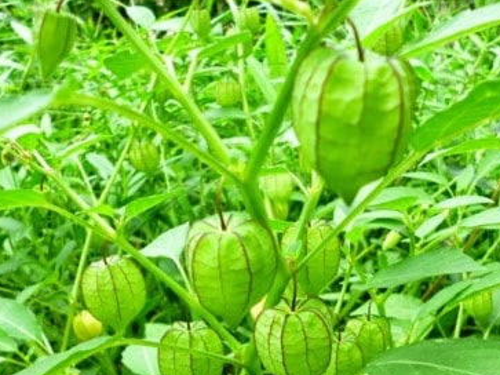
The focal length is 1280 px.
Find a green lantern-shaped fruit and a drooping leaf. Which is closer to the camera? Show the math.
Green lantern-shaped fruit: at (353, 116), depth ≈ 26.5 cm
Drooping leaf: at (475, 372), depth ≈ 33.4 cm
Comparison: 26.5 < 33.4
Answer: green lantern-shaped fruit
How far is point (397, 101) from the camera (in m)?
0.27
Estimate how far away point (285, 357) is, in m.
0.34
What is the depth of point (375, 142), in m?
0.27
